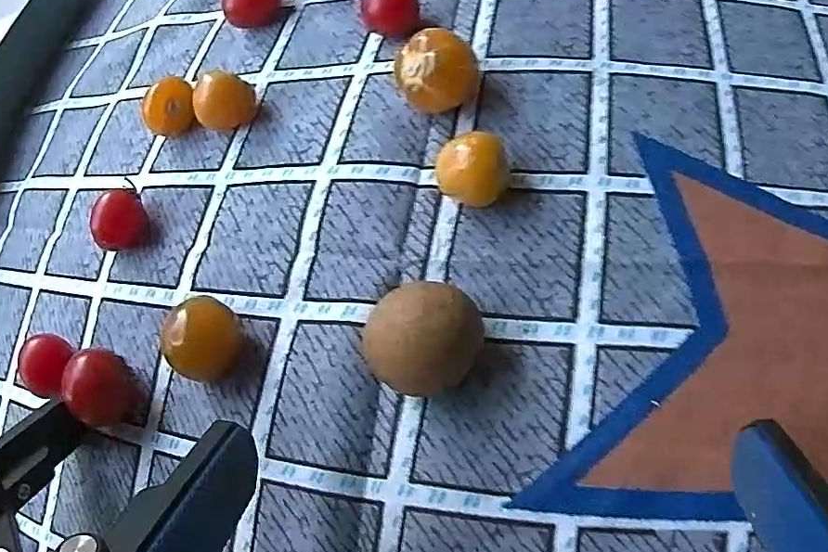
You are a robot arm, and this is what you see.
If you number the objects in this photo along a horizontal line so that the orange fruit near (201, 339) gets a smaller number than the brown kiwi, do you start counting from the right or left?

Left.

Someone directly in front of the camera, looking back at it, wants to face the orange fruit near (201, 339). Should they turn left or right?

Right.

